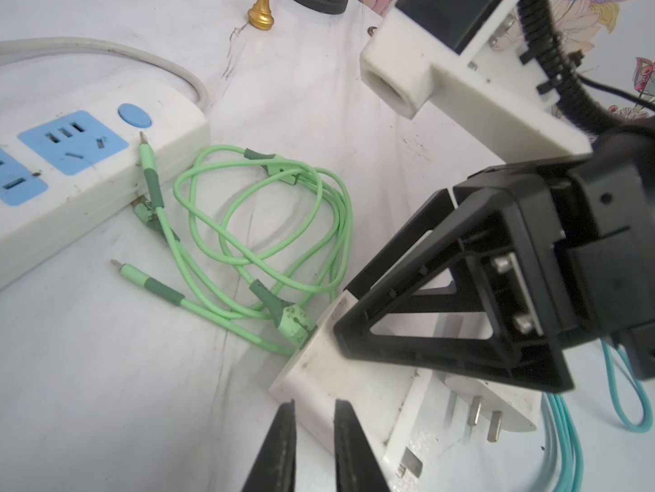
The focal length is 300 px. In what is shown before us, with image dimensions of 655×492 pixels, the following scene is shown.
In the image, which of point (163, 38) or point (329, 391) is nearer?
point (329, 391)

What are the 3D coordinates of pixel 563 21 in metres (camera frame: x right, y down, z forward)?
(0.346, -0.309, 0.460)

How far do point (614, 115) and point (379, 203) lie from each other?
0.144 m

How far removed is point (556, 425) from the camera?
0.189m

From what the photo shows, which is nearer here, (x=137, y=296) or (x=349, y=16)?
(x=137, y=296)

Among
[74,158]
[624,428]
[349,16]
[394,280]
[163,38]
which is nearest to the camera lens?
[394,280]

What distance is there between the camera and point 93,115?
16.0cm

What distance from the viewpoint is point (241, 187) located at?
0.667 ft

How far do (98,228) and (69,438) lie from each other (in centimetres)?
9.1

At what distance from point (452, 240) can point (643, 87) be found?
0.583 metres

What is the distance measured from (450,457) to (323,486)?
7.2 centimetres

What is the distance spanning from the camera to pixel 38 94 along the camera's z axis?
7.16 inches

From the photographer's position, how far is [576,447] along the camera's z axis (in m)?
0.187

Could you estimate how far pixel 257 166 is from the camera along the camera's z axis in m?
0.219

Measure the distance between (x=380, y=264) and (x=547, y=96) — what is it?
0.092m

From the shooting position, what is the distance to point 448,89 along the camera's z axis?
113mm

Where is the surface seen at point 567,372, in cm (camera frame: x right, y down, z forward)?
(7.1, 3.5, 9.3)

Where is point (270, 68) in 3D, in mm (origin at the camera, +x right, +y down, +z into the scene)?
(-56, -162, 296)

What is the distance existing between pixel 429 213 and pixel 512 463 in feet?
0.460

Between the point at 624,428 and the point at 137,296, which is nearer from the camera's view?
the point at 137,296

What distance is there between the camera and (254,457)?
0.420 ft

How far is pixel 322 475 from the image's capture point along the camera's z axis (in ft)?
0.440

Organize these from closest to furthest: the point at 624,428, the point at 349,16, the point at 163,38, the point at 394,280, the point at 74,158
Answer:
the point at 394,280 → the point at 74,158 → the point at 624,428 → the point at 163,38 → the point at 349,16
